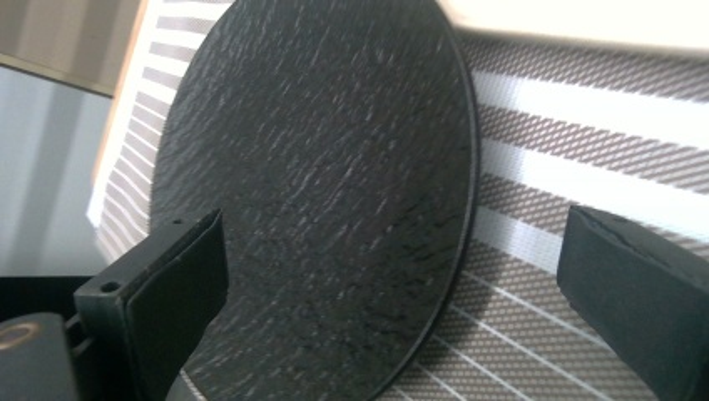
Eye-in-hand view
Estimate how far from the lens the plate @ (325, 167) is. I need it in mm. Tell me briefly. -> Measured from the camera, the plate @ (325, 167) is 159 millimeters away.
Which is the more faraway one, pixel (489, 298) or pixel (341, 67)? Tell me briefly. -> Between pixel (489, 298) and pixel (341, 67), the more distant from the lens is pixel (341, 67).
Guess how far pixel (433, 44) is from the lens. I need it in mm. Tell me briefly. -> From the viewpoint of this photo, pixel (433, 44) is 119 millimeters away.
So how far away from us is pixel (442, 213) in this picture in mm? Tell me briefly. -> Pixel (442, 213) sits 113 millimeters from the camera.
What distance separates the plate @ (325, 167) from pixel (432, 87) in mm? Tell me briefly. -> The distance separating the plate @ (325, 167) and pixel (432, 87) is roughly 59 millimeters.
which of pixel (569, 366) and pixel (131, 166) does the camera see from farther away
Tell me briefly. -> Ranking pixel (569, 366) and pixel (131, 166) by depth, the farther comes out as pixel (131, 166).
